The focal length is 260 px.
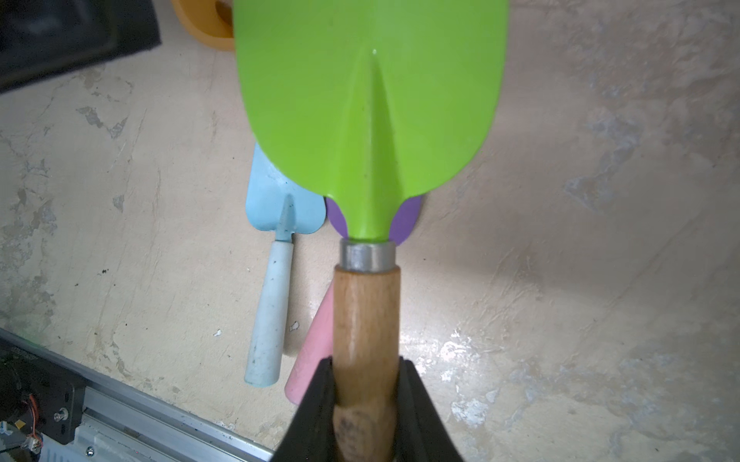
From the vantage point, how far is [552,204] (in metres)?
0.180

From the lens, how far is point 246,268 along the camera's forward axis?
0.241 m

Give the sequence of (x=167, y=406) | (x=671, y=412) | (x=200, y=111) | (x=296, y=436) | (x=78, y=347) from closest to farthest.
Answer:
(x=296, y=436)
(x=671, y=412)
(x=200, y=111)
(x=167, y=406)
(x=78, y=347)

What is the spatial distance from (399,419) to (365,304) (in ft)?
0.110

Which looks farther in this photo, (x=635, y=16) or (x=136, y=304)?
(x=136, y=304)

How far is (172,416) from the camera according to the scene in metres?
0.267

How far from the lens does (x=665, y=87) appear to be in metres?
0.164

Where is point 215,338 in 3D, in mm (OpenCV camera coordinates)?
(-145, 99, 251)

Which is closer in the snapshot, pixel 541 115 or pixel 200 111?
pixel 541 115

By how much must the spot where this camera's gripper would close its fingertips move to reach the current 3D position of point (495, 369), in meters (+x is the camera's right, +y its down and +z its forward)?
(0.095, 0.046, 0.095)

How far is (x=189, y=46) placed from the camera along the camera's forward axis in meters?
0.250

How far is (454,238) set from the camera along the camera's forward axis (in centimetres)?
19.5

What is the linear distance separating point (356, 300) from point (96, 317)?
37.0cm

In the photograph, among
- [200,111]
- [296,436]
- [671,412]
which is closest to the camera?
[296,436]

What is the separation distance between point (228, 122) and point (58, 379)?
33.9 cm

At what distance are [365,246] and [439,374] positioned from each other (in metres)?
0.163

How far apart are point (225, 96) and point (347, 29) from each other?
0.222m

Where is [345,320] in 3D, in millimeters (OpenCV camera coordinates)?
(-6, 27, 83)

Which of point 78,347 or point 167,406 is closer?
point 167,406

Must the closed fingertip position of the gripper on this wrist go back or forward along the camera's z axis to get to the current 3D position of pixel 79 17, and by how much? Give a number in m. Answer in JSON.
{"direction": "back", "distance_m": 0.045}

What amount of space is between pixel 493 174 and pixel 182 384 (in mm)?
340

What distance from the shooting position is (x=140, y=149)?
0.268 metres

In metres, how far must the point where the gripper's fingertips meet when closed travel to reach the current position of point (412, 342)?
0.120

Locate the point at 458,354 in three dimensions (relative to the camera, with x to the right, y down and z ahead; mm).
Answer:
(70, 89, 196)

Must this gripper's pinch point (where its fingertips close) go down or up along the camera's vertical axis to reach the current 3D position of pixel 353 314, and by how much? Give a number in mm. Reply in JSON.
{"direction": "up", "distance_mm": 25}

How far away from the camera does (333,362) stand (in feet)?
0.281

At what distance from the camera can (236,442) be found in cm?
24.8
